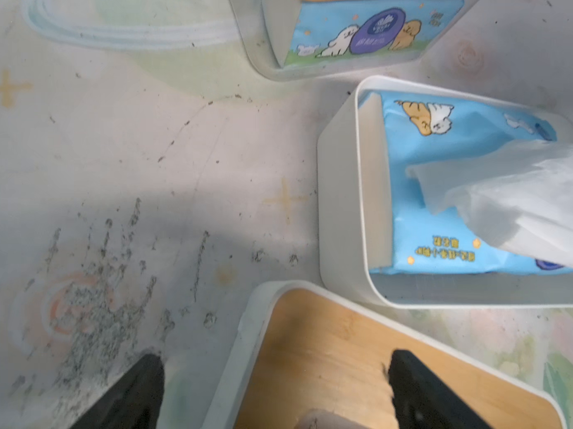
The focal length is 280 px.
<question>What's the lateral misalignment of the blue tissue pack @ [435, 128] relative to the jaws in inches?</question>
<answer>right by 3.6</answer>
<question>In the wrist image, what vertical offset does the blue tissue pack @ [435, 128] have from the end effector's pointing axis in inches?</question>
<answer>up by 2.0</answer>
<question>How far forward, along the gripper's axis, is the blue tissue pack @ [435, 128] from the tips of the jaws in inches?</question>
<answer>3.8</answer>
